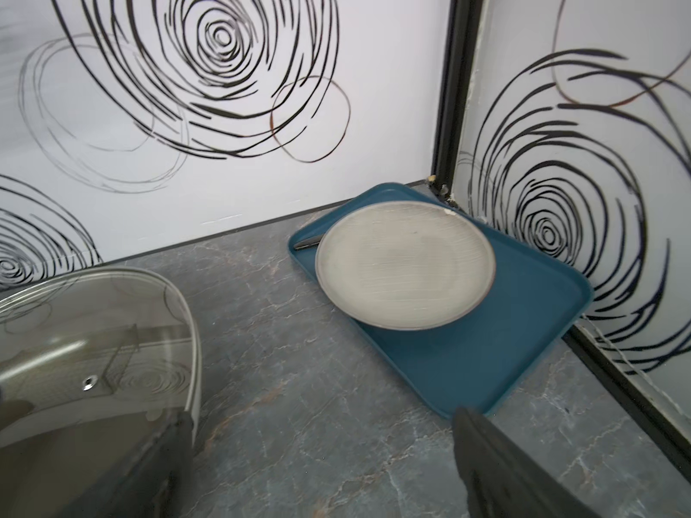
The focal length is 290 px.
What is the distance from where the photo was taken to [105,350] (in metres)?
0.294

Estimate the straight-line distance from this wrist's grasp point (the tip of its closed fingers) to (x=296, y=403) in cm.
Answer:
19.8

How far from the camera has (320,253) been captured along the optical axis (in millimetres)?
370

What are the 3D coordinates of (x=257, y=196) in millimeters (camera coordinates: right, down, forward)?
(-152, -99, 483)

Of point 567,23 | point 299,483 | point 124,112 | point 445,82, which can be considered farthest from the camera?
point 445,82

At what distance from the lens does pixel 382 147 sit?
0.486 metres

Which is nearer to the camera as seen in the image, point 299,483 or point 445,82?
point 299,483

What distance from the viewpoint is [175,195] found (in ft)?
1.480

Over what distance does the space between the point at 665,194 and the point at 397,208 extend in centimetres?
24.8

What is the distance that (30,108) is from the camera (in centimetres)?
34.2

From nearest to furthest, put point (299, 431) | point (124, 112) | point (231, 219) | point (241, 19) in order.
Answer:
point (299, 431)
point (241, 19)
point (124, 112)
point (231, 219)

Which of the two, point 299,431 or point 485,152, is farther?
point 485,152

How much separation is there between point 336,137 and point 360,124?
0.139 feet

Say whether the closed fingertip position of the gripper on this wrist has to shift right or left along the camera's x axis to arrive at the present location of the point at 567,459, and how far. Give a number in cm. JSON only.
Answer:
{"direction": "right", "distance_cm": 17.0}

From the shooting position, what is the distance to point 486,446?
8.0cm

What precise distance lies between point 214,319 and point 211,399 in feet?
0.316

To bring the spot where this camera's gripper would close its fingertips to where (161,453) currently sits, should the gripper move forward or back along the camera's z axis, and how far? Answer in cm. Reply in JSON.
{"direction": "back", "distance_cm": 2.1}

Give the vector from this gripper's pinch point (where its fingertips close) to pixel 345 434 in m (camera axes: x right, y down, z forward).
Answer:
(0.006, 0.091, 0.157)

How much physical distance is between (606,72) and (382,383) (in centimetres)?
32.0

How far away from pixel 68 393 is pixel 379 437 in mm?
311

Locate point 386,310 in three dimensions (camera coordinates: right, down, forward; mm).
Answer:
(42, 52, 317)

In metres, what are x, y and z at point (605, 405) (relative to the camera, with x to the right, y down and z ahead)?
(0.208, 0.110, 0.251)

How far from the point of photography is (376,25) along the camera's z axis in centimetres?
38.3

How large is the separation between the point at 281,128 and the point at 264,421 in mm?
366

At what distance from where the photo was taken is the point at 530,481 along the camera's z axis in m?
0.067

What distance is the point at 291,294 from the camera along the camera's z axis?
0.365 metres

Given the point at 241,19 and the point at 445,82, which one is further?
the point at 445,82
